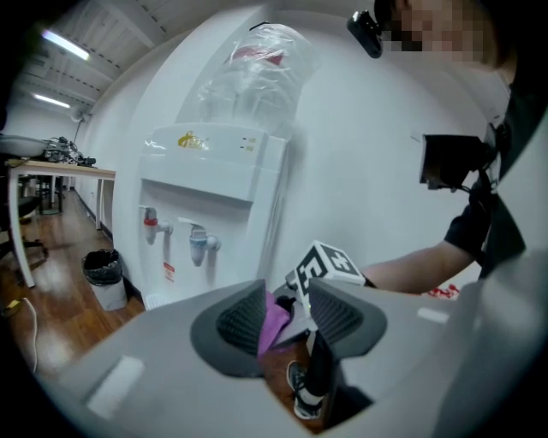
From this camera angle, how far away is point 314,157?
549 millimetres

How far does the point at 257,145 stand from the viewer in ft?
0.479

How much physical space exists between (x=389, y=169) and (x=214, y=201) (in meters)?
0.790

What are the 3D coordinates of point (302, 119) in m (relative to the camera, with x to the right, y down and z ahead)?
(0.115, -0.487, 0.538)

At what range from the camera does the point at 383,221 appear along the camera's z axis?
550mm

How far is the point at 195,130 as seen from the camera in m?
0.147

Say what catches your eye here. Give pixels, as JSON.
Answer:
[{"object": "black waste bin", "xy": [106, 272]}]

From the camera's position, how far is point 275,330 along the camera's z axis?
14.6 centimetres

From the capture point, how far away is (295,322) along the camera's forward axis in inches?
5.96

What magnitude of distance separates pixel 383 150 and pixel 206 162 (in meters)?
0.794

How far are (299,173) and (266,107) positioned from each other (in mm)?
367

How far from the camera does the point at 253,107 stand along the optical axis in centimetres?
20.6

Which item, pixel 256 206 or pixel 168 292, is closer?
pixel 256 206

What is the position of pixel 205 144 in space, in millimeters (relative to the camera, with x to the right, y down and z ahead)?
(-100, -101, 148)

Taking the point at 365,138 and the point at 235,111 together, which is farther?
the point at 365,138

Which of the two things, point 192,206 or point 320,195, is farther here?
point 320,195

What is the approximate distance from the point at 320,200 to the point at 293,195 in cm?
12.7

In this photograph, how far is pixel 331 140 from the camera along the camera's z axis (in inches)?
21.19
